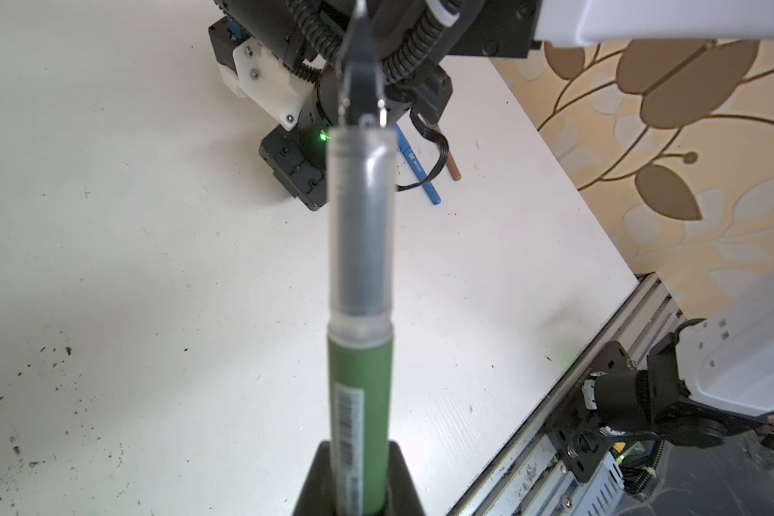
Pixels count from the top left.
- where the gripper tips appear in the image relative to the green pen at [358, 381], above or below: Below.
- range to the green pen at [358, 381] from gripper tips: 4.8 cm.
